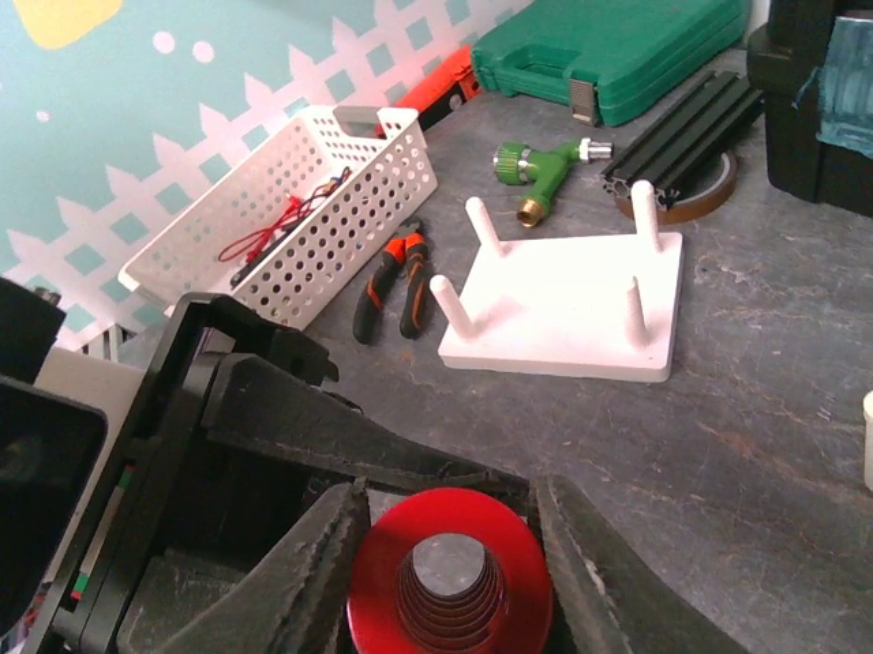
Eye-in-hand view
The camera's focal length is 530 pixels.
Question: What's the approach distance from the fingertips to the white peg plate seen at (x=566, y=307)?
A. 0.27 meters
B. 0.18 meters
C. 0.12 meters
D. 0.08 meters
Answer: A

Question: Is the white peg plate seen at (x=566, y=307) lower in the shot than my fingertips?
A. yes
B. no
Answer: B

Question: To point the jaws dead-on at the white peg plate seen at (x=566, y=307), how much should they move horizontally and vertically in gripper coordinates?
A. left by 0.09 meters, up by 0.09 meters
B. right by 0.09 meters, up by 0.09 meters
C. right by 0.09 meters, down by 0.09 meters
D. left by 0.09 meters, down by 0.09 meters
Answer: C

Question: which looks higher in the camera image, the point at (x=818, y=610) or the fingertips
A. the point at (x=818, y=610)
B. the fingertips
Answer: B

